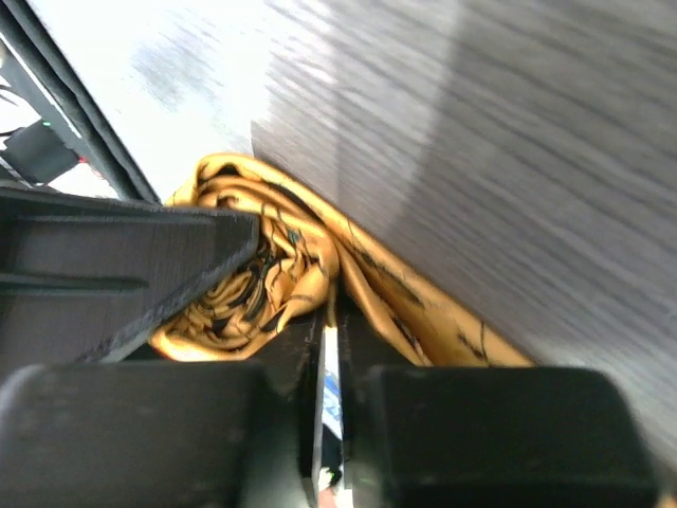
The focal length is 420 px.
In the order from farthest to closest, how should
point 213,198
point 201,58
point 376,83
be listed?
1. point 213,198
2. point 201,58
3. point 376,83

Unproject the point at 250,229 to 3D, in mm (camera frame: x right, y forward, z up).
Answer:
(-27, 122, 7)

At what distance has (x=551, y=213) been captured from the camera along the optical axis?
6.0 cm

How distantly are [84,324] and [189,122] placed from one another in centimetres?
8.0

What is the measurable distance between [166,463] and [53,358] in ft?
0.323

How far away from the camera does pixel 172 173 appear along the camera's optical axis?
237 mm

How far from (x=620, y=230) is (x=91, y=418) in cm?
6.3

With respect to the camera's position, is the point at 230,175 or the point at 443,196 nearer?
the point at 443,196

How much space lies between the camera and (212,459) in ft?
0.116

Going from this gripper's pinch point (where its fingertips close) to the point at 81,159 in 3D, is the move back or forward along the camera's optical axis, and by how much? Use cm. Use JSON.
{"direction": "forward", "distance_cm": 33.1}

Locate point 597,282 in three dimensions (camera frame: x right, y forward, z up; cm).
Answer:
(4.0, 6.3, -0.4)

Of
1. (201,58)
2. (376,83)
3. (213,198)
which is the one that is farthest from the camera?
(213,198)

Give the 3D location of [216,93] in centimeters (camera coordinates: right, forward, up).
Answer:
(-3.5, 11.6, 4.5)

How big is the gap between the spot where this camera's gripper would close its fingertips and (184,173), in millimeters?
120

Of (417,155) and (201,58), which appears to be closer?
(417,155)

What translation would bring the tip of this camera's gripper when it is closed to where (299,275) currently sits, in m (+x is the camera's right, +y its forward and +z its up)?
(-0.009, -0.025, 0.011)

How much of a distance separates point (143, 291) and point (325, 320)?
5.1 centimetres

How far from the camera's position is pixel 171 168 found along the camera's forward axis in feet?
0.756

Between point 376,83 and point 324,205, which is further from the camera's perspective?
point 324,205

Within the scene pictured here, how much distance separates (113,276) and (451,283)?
0.297 feet

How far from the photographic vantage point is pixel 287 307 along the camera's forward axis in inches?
4.42

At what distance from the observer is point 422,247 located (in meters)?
0.094

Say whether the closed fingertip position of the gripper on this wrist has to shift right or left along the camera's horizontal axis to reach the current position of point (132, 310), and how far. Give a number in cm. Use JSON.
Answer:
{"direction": "left", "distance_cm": 5.3}

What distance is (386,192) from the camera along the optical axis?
89 millimetres

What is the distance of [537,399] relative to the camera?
0.033 m

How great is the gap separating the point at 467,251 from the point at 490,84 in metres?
0.037

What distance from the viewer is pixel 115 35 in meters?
0.143
